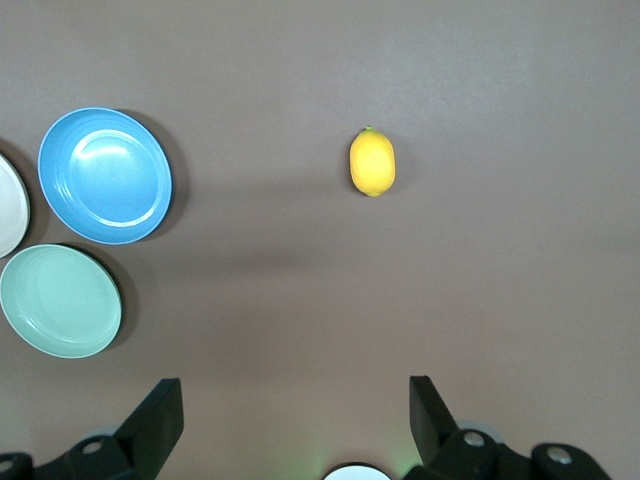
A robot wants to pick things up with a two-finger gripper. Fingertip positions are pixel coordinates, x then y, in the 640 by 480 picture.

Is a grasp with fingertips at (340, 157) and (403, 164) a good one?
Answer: Yes

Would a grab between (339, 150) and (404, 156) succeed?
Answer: Yes

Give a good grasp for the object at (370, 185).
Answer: [[342, 163], [400, 159]]

